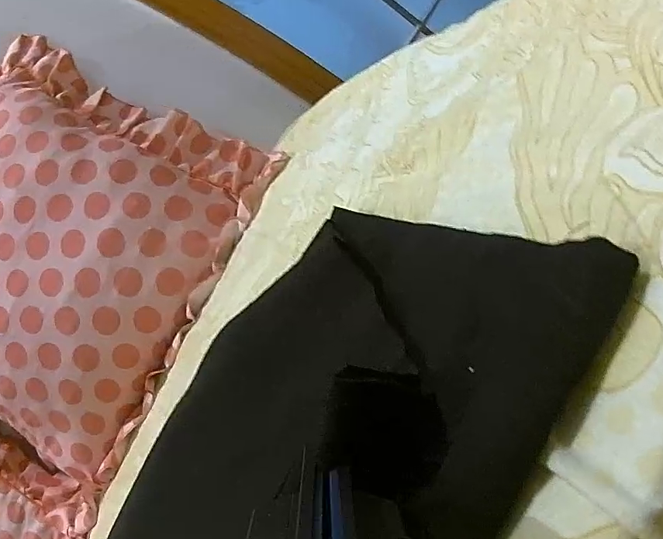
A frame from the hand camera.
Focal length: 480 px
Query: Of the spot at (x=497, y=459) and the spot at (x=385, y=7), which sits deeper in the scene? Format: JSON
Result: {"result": "spot at (x=385, y=7)"}
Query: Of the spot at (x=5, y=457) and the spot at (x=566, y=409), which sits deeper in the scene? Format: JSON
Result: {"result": "spot at (x=5, y=457)"}
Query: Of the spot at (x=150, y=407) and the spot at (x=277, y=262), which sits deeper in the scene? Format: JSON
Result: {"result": "spot at (x=150, y=407)"}
